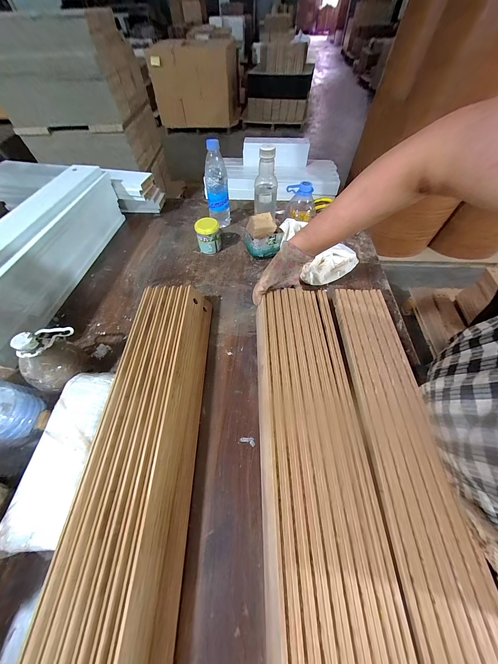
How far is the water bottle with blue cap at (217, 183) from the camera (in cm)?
63.2
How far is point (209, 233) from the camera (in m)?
0.586
